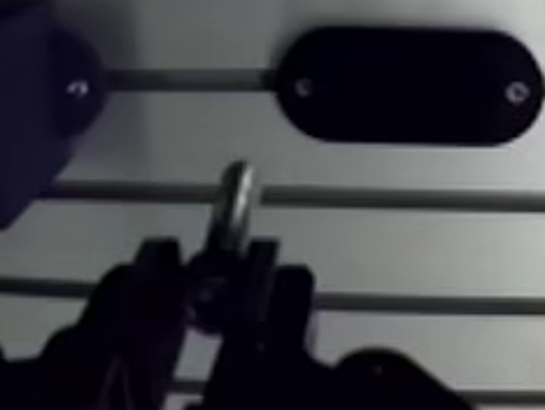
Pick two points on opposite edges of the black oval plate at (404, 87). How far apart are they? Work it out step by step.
Actual span ≈ 4.5 cm
Edge pixels: (402, 142), (405, 26)
Apparent span = √((405 − 402)² + (142 − 26)²) = 116 px
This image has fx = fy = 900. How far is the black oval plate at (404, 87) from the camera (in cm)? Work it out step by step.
Distance = focal length × actual span ÷ apparent span = 900 × 4.5 ÷ 116 = 34.9 cm
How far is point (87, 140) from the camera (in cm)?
37.0
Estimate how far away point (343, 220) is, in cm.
37.7
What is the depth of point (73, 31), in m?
0.352
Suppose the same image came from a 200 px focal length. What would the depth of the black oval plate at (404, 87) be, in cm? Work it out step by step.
Distance = focal length × actual span ÷ apparent span = 200 × 4.5 ÷ 116 = 7.8 cm
